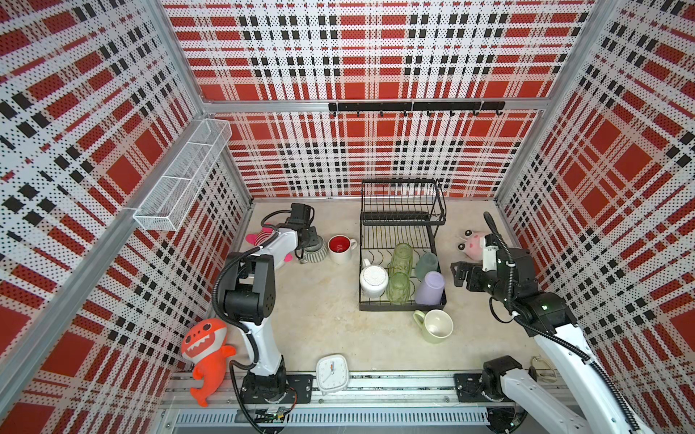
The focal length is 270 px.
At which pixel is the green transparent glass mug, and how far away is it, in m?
(397, 288), 0.848 m
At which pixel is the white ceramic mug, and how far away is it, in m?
(374, 279), 0.853 m
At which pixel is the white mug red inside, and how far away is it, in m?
(340, 247), 1.034 m
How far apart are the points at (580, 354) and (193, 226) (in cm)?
105.1
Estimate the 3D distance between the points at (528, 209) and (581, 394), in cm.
79.3
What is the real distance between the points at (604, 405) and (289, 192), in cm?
120.7
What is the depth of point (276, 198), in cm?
128.3
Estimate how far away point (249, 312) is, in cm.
51.9
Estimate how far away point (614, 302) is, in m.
0.71
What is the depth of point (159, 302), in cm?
73.5
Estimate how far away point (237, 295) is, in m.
0.52
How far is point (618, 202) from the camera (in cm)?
69.2
